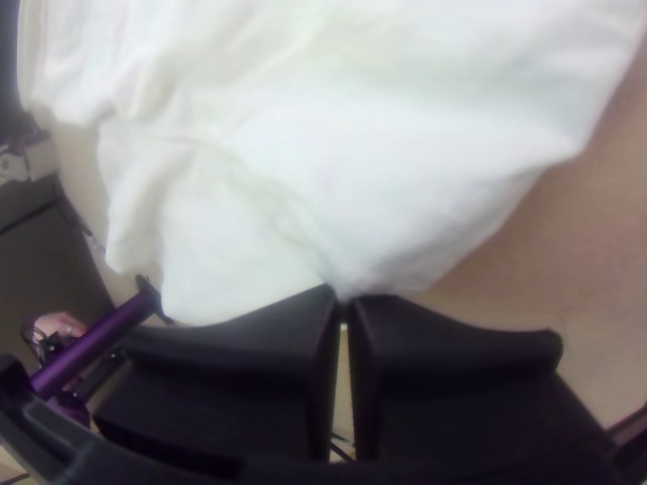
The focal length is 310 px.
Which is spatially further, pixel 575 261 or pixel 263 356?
pixel 575 261

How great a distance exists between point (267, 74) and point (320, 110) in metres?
0.026

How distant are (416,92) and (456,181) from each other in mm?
29

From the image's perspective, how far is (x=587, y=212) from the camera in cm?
6.9

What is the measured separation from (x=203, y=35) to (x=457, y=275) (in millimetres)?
140

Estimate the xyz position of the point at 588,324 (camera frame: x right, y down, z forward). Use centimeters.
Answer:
(10.1, 3.6, 8.4)

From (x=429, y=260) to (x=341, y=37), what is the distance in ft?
0.259

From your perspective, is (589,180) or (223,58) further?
(223,58)

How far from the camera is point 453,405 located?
3.6cm

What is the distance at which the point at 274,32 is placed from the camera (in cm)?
9.0

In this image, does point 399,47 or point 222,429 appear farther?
point 399,47

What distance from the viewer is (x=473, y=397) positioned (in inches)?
1.43

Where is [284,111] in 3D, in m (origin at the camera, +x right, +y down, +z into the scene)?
(-0.014, -0.046, 0.102)

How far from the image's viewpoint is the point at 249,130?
113 millimetres

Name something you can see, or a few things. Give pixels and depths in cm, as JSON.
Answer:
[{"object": "t-shirt", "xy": [320, 180], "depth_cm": 10.4}]

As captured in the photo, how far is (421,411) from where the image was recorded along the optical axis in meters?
0.036

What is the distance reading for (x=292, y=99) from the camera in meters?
0.099

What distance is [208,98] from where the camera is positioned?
0.117 metres
